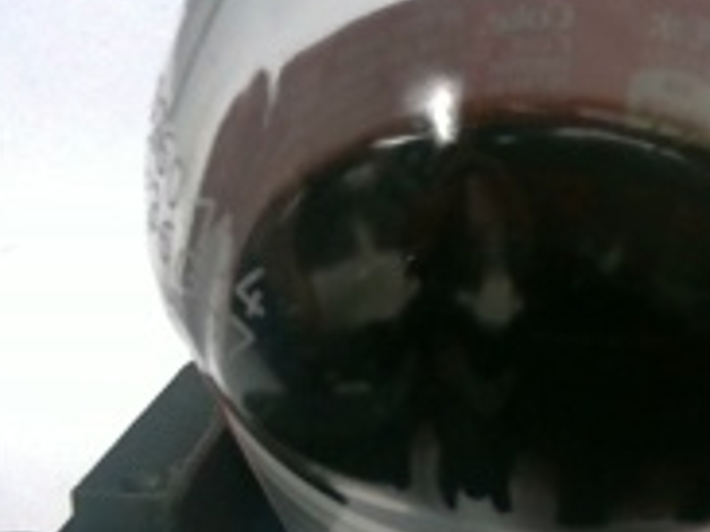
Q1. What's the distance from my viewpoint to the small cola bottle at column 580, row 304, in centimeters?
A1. ~5.4 cm

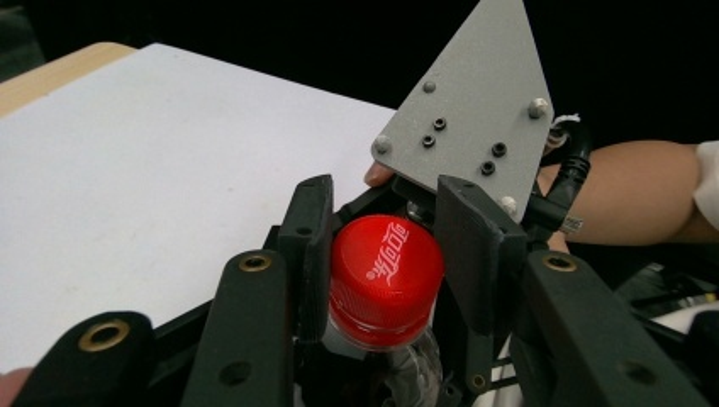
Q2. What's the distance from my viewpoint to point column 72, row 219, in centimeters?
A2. ~32.2 cm

